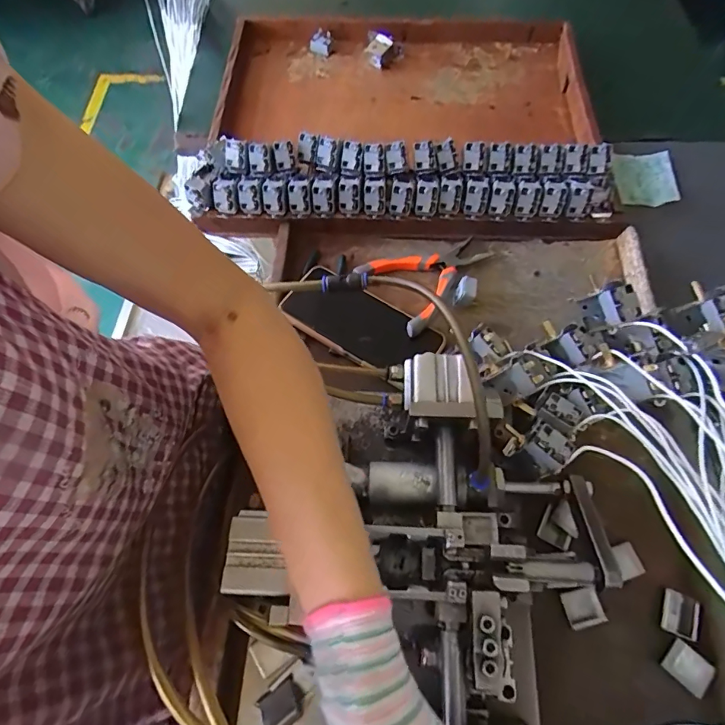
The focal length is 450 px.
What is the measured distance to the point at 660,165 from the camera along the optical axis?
59.3 centimetres

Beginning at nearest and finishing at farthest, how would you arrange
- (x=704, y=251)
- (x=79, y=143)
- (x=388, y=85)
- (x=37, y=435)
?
(x=37, y=435), (x=79, y=143), (x=704, y=251), (x=388, y=85)

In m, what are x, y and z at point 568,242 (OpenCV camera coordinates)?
(0.242, -0.141, 0.527)

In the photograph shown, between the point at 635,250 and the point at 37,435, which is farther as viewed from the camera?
the point at 635,250

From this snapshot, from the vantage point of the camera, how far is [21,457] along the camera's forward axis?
18.5 cm

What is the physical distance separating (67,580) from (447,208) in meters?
0.463

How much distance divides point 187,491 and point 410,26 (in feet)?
2.499

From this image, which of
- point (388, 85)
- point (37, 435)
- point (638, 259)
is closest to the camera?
point (37, 435)

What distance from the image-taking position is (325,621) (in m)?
0.212

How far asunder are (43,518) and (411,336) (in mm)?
338

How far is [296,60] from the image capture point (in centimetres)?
72.0

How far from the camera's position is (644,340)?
38.0cm

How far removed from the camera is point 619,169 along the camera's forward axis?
1.935 ft

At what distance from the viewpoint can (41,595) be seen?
22.2 cm

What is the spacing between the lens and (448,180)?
500 mm

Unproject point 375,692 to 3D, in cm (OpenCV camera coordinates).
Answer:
(0.6, 14.2, 19.3)

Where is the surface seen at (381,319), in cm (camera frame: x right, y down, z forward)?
(2.0, -4.5, 47.2)

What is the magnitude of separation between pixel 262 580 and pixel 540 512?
0.247 metres

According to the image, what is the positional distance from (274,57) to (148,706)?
2.635ft

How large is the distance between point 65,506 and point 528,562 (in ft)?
0.946

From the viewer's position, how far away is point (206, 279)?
26.8 centimetres

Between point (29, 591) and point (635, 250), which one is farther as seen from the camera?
point (635, 250)

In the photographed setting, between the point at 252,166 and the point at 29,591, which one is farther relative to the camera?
the point at 252,166
